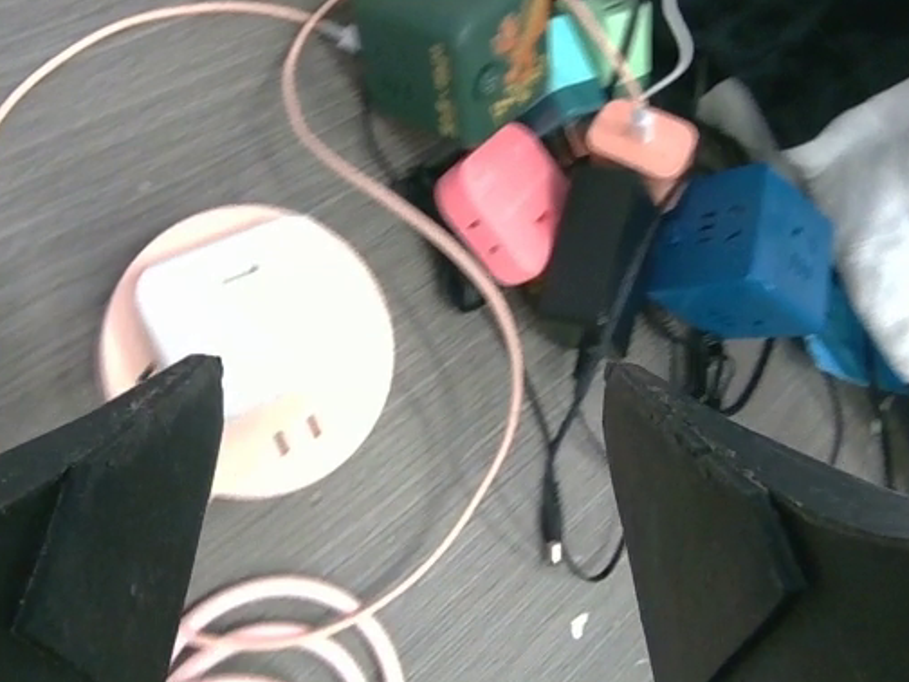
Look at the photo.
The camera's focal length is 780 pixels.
> Which side of the gripper, right or left, faces toward the black adapter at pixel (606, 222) in the camera image?
right
> Looking at this photo directly, which side of the picture is the black adapter on, right or left?
right
